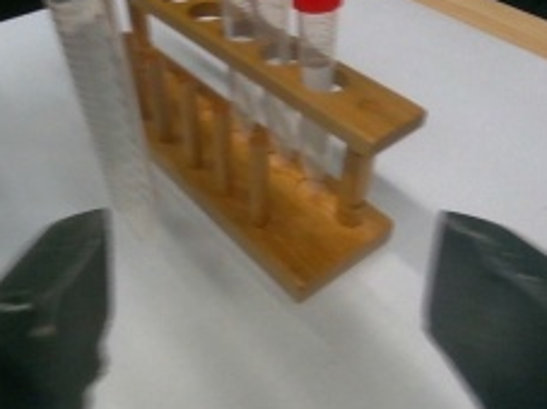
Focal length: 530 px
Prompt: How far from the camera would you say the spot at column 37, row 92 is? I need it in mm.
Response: Roughly 386 millimetres from the viewpoint.

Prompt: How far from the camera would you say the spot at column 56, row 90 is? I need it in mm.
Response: Roughly 389 millimetres from the viewpoint.

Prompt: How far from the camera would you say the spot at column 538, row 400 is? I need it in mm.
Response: Roughly 74 millimetres from the viewpoint.

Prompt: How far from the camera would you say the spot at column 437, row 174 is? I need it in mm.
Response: Roughly 333 millimetres from the viewpoint.

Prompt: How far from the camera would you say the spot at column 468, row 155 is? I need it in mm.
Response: Roughly 347 millimetres from the viewpoint.

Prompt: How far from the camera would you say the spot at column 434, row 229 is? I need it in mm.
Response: Roughly 302 millimetres from the viewpoint.

